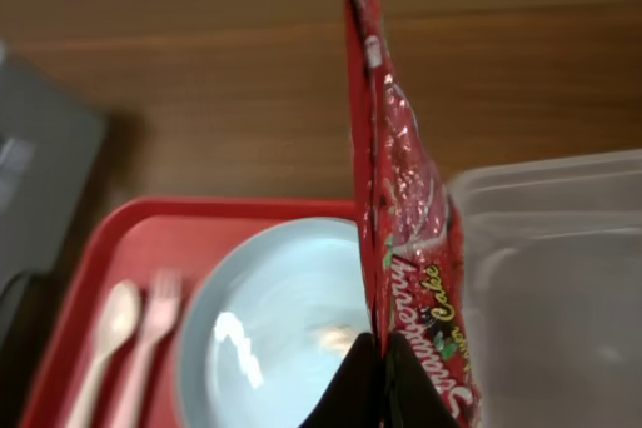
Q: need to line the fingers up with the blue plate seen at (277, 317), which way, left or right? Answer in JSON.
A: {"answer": "left"}
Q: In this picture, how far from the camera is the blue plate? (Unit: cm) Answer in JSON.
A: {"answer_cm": 28.7}
